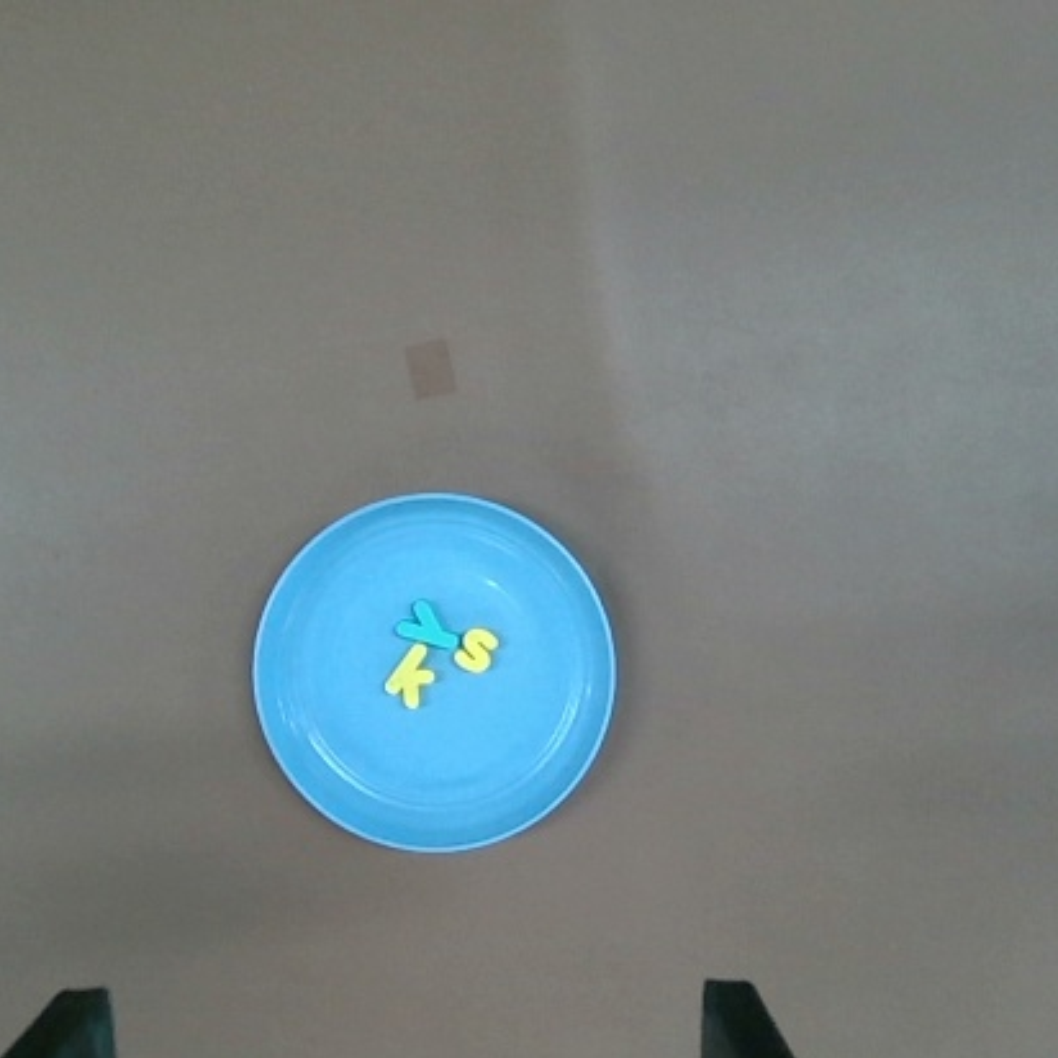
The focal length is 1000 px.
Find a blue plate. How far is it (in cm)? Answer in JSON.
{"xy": [458, 758], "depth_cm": 56.6}
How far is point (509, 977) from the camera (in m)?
0.585
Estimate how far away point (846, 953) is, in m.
0.582
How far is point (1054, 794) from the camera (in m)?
0.573
